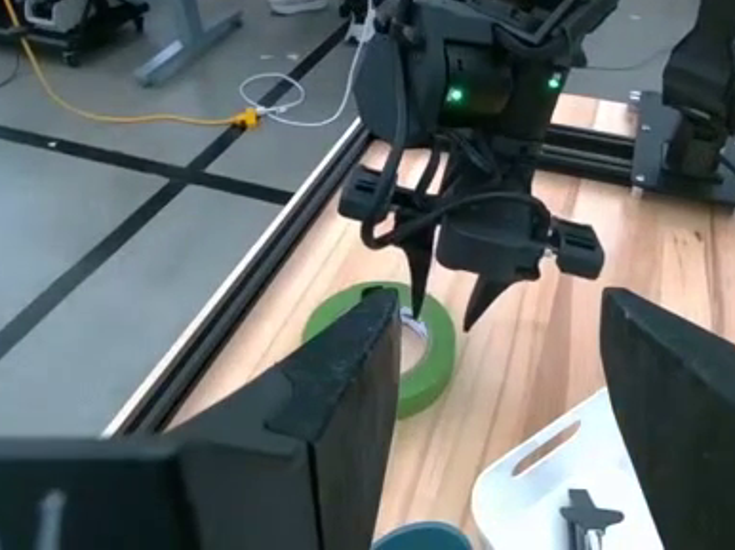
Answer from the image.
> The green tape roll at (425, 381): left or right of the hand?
Left.
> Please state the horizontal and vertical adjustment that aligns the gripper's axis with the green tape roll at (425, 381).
Left: 2.9 cm and down: 21.6 cm.
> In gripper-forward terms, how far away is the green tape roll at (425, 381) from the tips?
Around 28.8 cm.
